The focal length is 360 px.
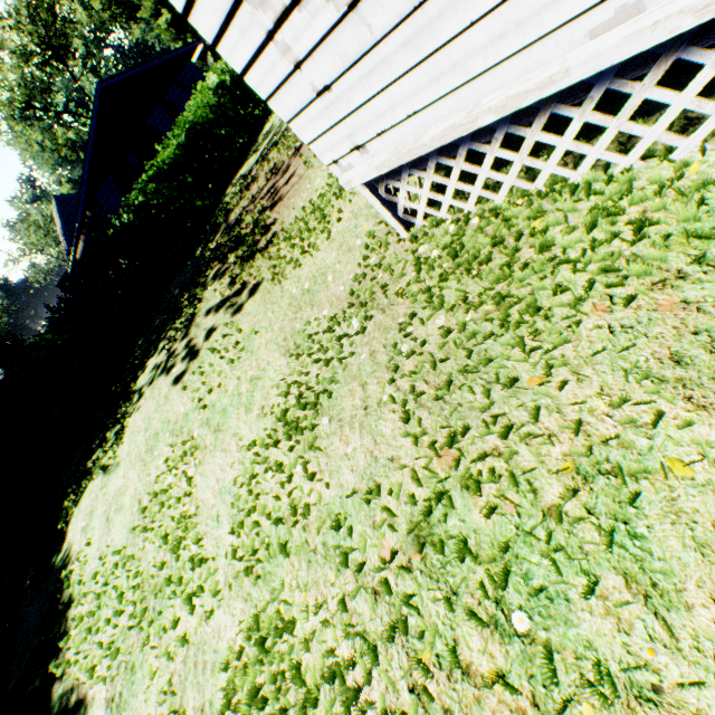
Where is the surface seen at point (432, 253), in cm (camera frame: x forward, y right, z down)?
(342, 72, -100)

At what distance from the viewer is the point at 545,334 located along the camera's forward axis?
2258 mm

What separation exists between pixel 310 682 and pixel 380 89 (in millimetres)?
3833

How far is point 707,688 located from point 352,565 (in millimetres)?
1699

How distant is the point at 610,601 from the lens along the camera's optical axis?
1444 mm

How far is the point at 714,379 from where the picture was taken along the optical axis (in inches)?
63.2

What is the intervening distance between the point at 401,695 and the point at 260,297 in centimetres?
551

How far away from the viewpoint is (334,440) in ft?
10.3

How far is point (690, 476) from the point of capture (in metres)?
1.50

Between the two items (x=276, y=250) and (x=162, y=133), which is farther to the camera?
(x=162, y=133)

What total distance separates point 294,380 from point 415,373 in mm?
1708

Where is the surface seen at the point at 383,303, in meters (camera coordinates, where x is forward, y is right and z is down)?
(3.68, 0.27, -0.56)

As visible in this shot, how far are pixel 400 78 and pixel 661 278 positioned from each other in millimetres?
2019

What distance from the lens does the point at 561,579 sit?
5.16 ft

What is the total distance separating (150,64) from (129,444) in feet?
68.8

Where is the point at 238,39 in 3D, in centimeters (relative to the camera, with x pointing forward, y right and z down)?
(256, -85, -228)

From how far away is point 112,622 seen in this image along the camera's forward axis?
4207 millimetres

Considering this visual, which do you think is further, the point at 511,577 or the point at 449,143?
the point at 449,143

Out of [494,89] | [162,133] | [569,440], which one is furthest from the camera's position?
[162,133]

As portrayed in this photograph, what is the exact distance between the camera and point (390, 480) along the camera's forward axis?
2426 mm

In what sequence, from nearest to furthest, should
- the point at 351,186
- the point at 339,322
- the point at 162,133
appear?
the point at 351,186, the point at 339,322, the point at 162,133

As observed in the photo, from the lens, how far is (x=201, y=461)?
15.3 feet

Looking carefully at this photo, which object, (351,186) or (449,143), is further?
(351,186)
